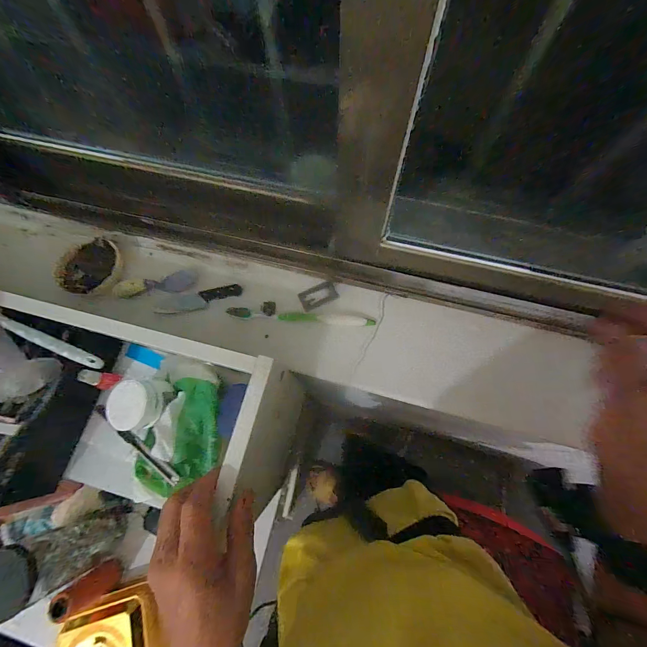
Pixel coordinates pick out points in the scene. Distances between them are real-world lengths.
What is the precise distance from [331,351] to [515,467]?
0.229 meters

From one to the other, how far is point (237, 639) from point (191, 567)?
66 mm

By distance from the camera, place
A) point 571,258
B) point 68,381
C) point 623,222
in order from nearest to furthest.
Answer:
point 68,381, point 623,222, point 571,258

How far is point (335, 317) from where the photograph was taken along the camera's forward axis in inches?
15.06

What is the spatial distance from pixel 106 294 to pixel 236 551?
332 millimetres

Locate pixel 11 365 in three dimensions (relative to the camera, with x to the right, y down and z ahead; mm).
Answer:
(-327, 44, 316)

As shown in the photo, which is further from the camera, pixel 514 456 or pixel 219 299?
pixel 219 299

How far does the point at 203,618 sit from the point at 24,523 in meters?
0.535

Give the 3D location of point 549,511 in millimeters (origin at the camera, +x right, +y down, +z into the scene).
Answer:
(212, 176, 283)

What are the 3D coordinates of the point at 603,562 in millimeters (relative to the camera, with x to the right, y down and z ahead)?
(228, 194, 246)

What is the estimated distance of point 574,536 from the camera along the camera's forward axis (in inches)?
10.42

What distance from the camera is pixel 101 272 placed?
15.53 inches

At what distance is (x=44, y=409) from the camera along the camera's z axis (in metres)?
0.334

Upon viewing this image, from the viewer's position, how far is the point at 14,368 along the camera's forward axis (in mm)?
317

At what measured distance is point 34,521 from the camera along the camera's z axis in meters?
0.518

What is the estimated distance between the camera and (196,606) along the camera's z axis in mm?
208

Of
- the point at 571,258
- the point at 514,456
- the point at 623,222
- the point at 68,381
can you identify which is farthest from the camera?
the point at 571,258

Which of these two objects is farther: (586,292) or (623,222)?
(623,222)

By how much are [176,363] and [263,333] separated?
0.109 metres

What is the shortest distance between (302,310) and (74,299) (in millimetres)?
287

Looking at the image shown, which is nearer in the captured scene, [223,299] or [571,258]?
[223,299]

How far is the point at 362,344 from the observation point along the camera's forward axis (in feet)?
1.227

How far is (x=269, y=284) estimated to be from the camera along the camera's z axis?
399mm
